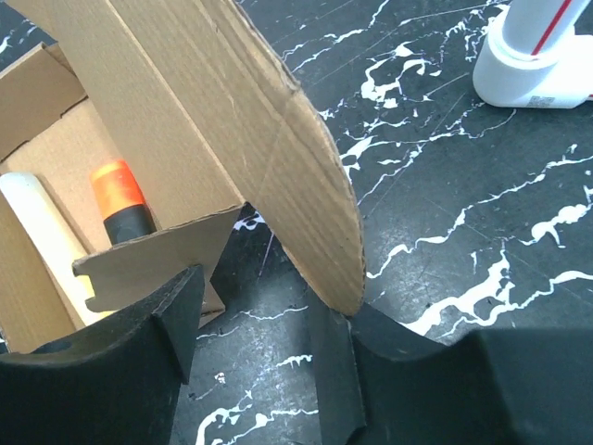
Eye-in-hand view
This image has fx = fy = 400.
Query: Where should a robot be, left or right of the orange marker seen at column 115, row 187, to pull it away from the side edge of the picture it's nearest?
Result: right
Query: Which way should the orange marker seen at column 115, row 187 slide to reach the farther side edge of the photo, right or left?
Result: right
